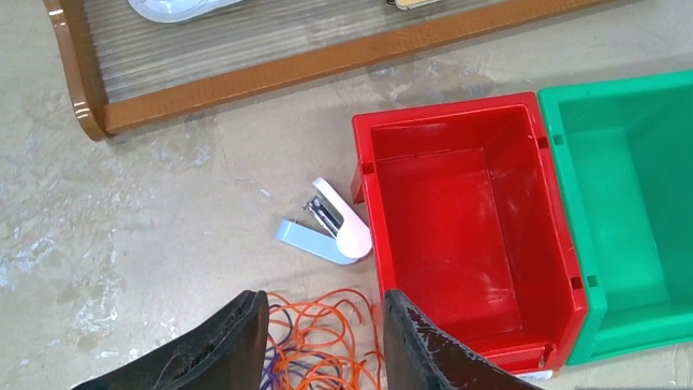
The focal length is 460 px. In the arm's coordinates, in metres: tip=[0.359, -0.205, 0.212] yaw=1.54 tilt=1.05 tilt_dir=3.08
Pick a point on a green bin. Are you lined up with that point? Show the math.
Green bin: at (674, 261)
Where the gripper would land if lowered vertically: (320, 314)
Offset right in the image ≈ 0.266 m
Offset up in the image ≈ 0.039 m
Image right, in the arm's axes = (cos(yaw), sin(yaw)) = (cos(1.54), sin(1.54)) = (0.031, 1.000)
Image up, in the arm's axes = (-sin(yaw), cos(yaw)) = (-1.000, 0.031)
Move = offset right × image right + offset up × image up = 0.266 × (0.031, 1.000) + 0.039 × (-1.000, 0.031) = (-0.031, 0.267) m
Target = tip + move = (0.359, -0.205) + (-0.031, 0.267) = (0.328, 0.062) m
Length of the move = √((-0.031)² + 0.267²) = 0.269 m
Lined up (within 0.02 m)? 0.269 ≥ 0.02, so no
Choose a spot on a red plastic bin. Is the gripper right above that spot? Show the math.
Red plastic bin: at (456, 186)
Where the gripper would land if lowered vertically: (320, 314)
Offset right in the image ≈ 0.104 m
Offset up in the image ≈ 0.097 m
Image right, in the arm's axes = (cos(yaw), sin(yaw)) = (cos(1.54), sin(1.54)) = (0.031, 1.000)
Image up, in the arm's axes = (-sin(yaw), cos(yaw)) = (-1.000, 0.031)
Move = offset right × image right + offset up × image up = 0.104 × (0.031, 1.000) + 0.097 × (-1.000, 0.031) = (-0.094, 0.107) m
Target = tip + move = (0.359, -0.205) + (-0.094, 0.107) = (0.265, -0.098) m
Length of the move = √((-0.094)² + 0.107²) = 0.142 m
Lined up (within 0.02 m)? 0.142 ≥ 0.02, so no
